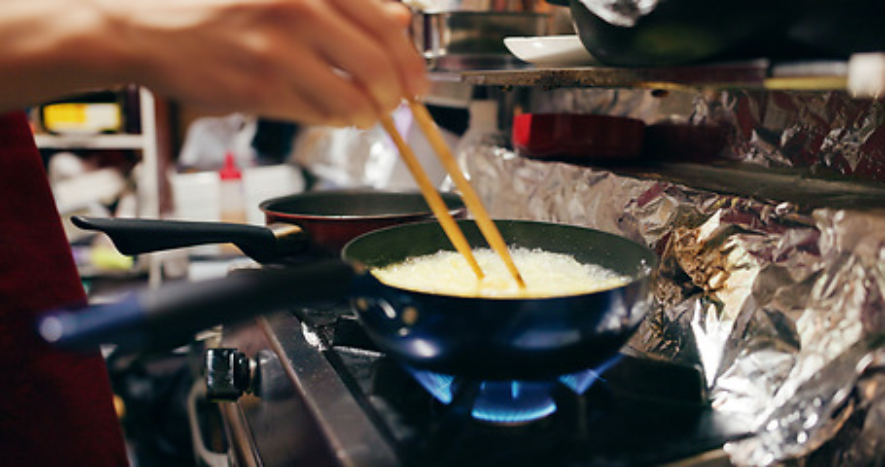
(1) Guess how far the frying pan at (405,314) is from the lens. (in m)
Solution: 0.462
(2) Guess how far the chopstick at (463,187) is from the lens. (in m)
Solution: 0.518
(3) Judging true size rather than image size, which is larger, the frying pan at (405,314) or the black pan handle at (193,308)?
Solution: frying pan
(4) Roughly how long would you say the yellow egg is (m)?
Solution: 0.193
